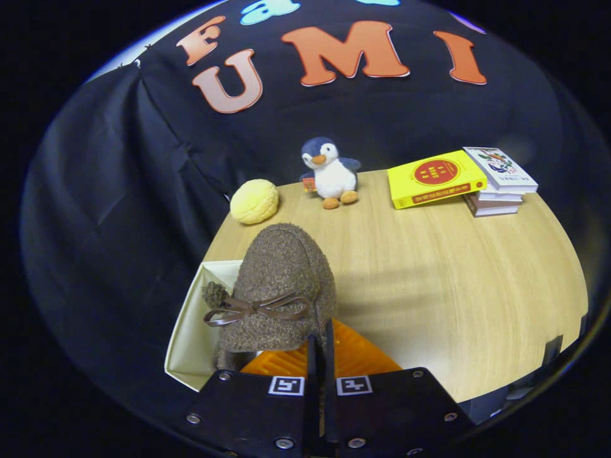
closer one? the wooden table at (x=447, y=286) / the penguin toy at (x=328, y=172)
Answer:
wooden table
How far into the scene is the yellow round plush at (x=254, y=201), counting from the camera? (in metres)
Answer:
0.619
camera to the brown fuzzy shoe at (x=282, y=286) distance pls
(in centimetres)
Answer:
13.3
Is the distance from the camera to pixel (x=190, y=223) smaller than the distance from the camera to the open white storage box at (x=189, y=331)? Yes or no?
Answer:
No
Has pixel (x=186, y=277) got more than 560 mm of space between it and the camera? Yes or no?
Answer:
Yes
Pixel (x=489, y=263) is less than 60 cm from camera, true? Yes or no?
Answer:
Yes
